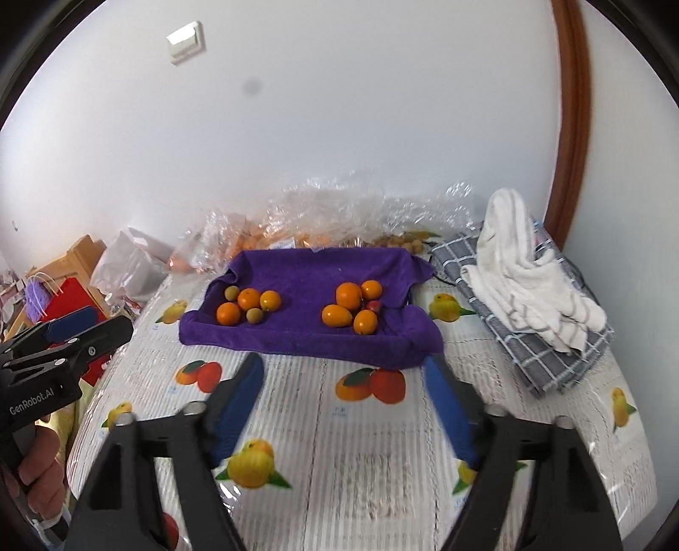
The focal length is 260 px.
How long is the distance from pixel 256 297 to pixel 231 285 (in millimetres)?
81

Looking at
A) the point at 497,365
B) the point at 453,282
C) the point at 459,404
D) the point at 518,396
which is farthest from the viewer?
the point at 453,282

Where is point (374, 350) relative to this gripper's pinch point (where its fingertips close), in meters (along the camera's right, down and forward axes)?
(0.035, 0.039, 0.180)

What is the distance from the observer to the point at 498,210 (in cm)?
34.6

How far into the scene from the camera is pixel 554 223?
0.47 m

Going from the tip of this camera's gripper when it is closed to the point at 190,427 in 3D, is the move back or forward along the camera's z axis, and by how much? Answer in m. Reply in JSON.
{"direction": "back", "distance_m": 0.070}

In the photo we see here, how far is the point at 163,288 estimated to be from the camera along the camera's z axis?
50.2 cm

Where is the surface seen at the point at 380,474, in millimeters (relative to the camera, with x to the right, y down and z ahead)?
(35, 186, 211)

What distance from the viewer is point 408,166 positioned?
47.4 centimetres

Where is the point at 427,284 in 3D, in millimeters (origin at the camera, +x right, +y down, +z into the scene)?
(139, -6, 429)

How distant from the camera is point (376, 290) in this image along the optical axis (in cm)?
39.3

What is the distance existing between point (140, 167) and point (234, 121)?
321 mm

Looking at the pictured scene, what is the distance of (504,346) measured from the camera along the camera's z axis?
0.29 meters

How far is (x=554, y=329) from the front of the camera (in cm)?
25.6

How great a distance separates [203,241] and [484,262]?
1.802ft

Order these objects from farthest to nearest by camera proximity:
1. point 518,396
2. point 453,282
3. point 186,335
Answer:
point 453,282, point 186,335, point 518,396

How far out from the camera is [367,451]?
23.3 cm

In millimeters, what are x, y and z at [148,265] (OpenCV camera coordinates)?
(-539, -61, 568)

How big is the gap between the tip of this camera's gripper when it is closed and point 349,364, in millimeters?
204

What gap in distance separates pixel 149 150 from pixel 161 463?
2.196 feet

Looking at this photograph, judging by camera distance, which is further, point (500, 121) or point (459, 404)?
point (500, 121)

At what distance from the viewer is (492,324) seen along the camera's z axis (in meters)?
0.31

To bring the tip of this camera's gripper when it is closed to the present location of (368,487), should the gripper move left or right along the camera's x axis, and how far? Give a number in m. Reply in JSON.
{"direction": "right", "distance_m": 0.022}

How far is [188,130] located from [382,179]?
45.3 cm

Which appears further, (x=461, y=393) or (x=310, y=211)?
(x=310, y=211)

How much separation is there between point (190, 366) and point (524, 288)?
0.49 meters
